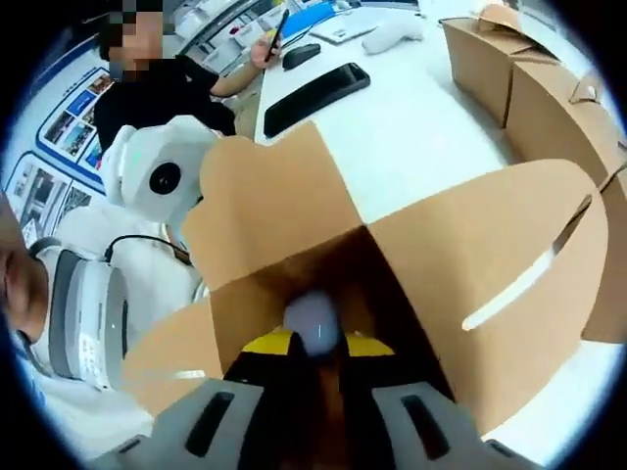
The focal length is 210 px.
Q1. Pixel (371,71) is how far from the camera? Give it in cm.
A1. 21.9

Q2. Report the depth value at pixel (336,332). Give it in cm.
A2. 9.8

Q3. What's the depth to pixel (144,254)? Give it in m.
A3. 0.266

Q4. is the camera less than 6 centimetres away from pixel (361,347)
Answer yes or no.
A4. no

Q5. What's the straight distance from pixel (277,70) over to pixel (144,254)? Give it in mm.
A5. 511

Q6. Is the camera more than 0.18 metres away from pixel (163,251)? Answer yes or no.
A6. yes

